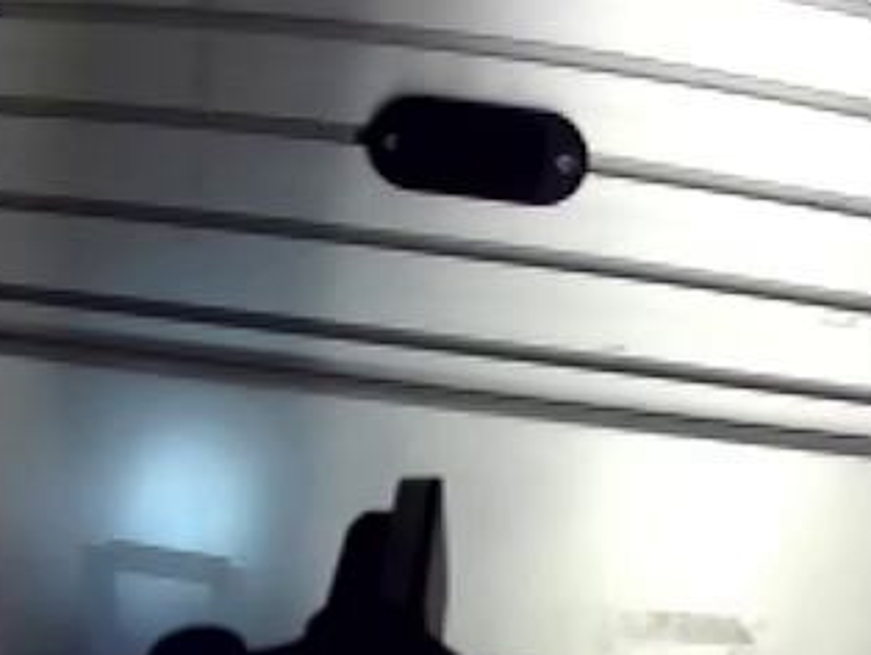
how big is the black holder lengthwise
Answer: It's about 4.4 inches long.
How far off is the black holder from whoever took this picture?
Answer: The camera is 19.1 inches from the black holder.
